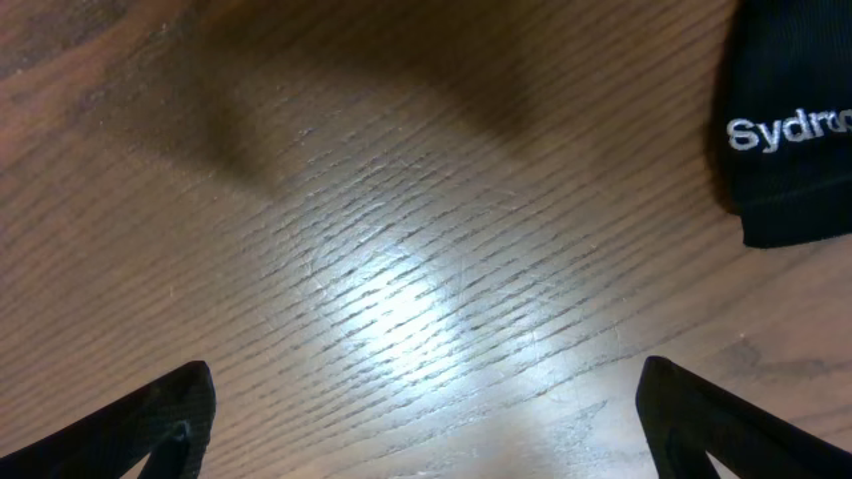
What planar nudge makes the fingers point straight at the black garment at x=782, y=125 (millimetres)? -> 101 to the right, 50 up
Tell me the along-axis distance from the gripper's tips to the black garment at x=782, y=125. Use millimetres. Number only. -> 51
